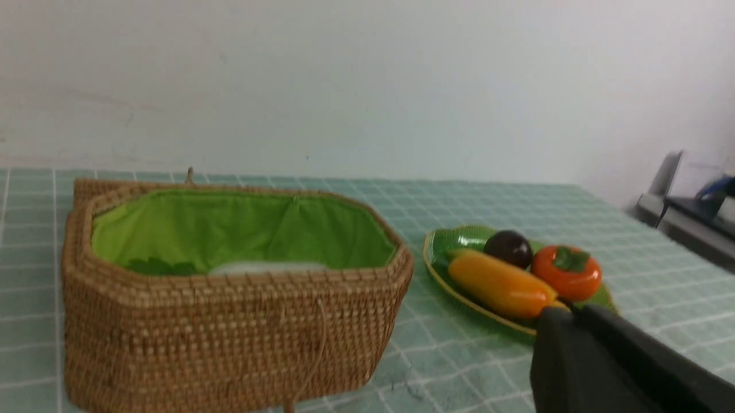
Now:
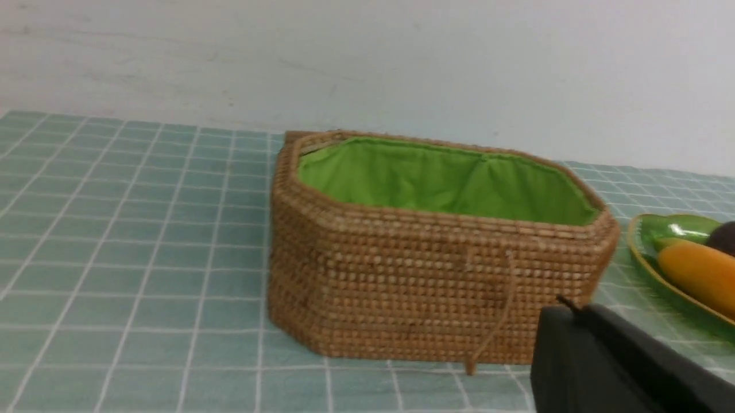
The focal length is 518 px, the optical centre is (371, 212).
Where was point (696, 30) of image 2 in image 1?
[467, 62]
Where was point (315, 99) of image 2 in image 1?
[108, 130]
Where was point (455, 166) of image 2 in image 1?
[267, 209]
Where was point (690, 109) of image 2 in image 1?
[468, 128]
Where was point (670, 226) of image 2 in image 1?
[458, 238]
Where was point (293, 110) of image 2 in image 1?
[82, 143]
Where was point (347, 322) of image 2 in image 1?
[159, 394]
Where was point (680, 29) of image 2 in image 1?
[454, 61]
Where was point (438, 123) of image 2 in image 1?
[248, 150]
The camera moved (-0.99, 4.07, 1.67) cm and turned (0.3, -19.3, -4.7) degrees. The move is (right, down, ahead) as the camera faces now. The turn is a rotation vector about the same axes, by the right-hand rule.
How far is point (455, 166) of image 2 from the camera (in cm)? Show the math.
Match in image 1: (267, 209)
Lens distortion: small
With the camera's turn undone = (267, 209) rotated by (-0.3, 19.3, 4.7) degrees = (444, 210)
Shift in y = 210 - 166 = 44 px
Pixels from centre = 210 - 212 = -2 px
Depth = (focal length * move down - pixels from centre * move ahead) / shift = (518 * 4.07 - (-2) * 1.67) / 44 = (2108.26 - (-3.34)) / 44 = 2111.6 / 44 = 48.0 cm
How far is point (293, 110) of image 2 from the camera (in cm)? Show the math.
Match in image 1: (82, 143)
Lens distortion: small
With the camera's turn undone = (82, 143) rotated by (-0.3, 19.3, 4.7) degrees = (286, 139)
Shift in y = 139 - 110 = 29 px
Pixels from centre = 139 - 212 = -73 px
Depth = (focal length * move down - pixels from centre * move ahead) / shift = (518 * 4.07 - (-73) * 1.67) / 29 = (2108.26 - (-121.91)) / 29 = 2230.17 / 29 = 76.9 cm
